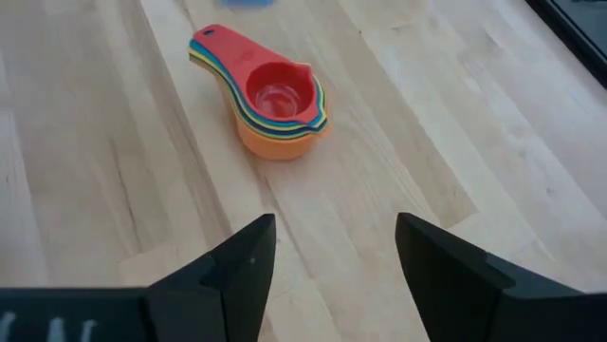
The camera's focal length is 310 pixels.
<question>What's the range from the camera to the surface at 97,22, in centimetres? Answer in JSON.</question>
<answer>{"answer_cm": 32.7}</answer>
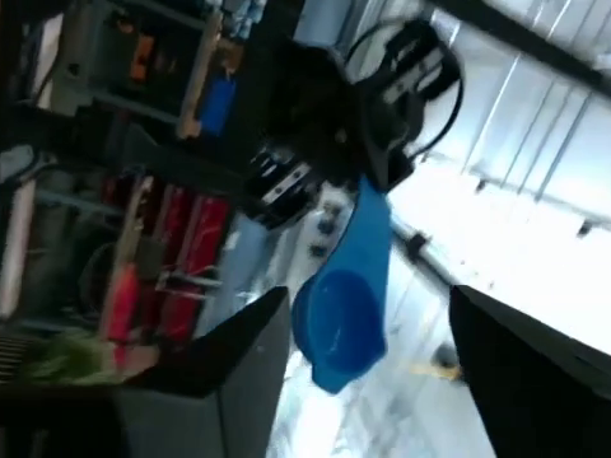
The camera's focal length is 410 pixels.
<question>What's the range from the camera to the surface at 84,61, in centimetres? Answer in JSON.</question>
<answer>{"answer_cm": 287.7}</answer>
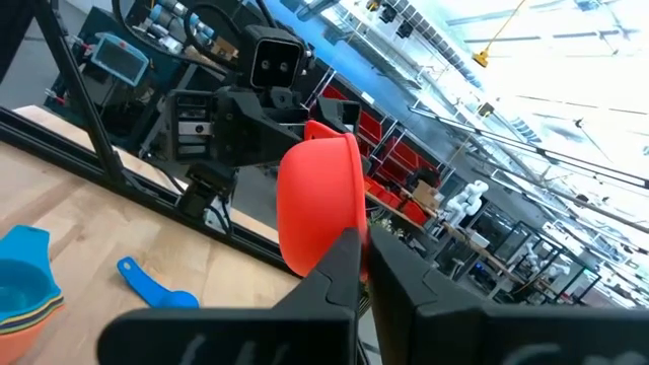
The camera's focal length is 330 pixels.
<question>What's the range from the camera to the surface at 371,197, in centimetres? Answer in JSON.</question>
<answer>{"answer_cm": 352.7}</answer>
